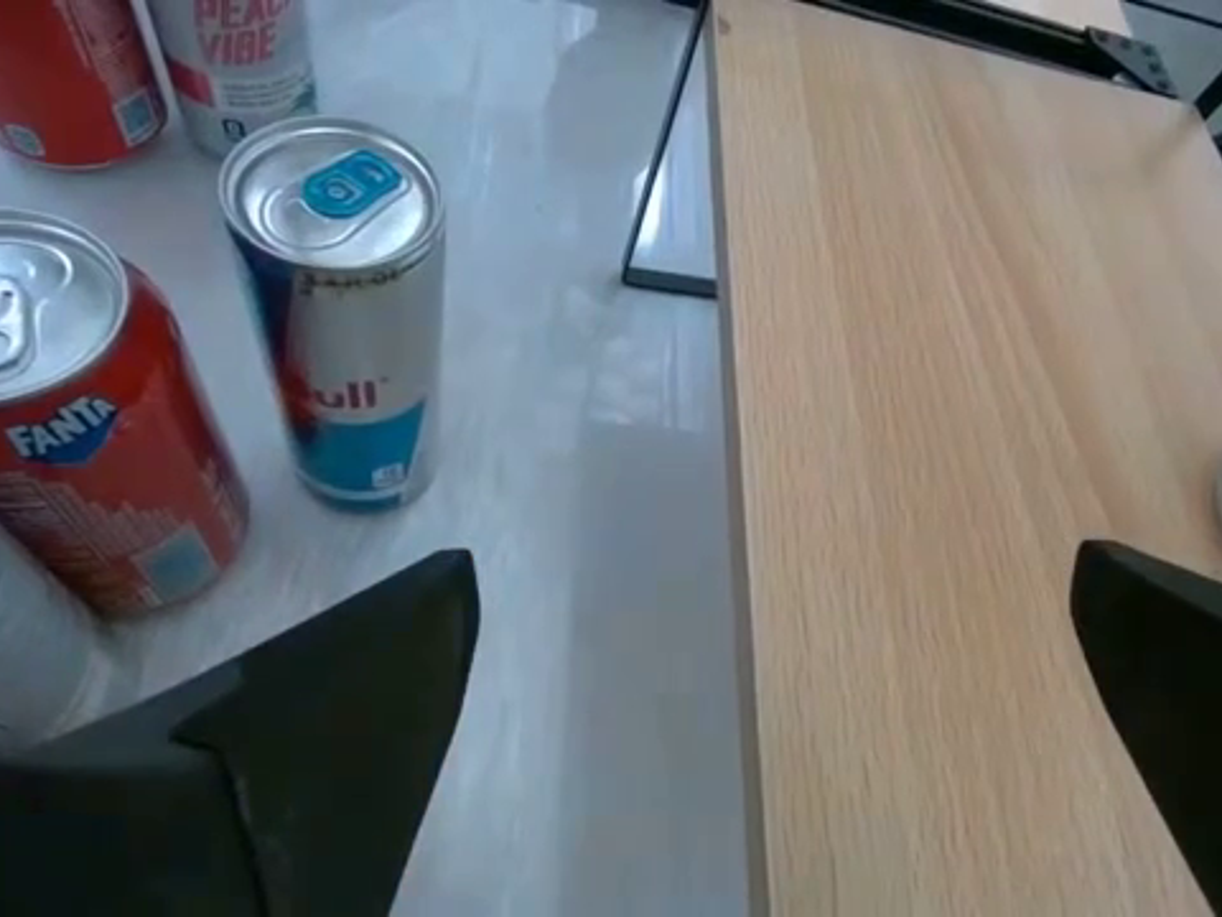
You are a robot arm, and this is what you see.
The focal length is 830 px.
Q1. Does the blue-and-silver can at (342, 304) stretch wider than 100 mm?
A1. No.

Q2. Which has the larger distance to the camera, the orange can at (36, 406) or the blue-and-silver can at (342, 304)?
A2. blue-and-silver can

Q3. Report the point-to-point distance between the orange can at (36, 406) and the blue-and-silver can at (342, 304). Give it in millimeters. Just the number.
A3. 67

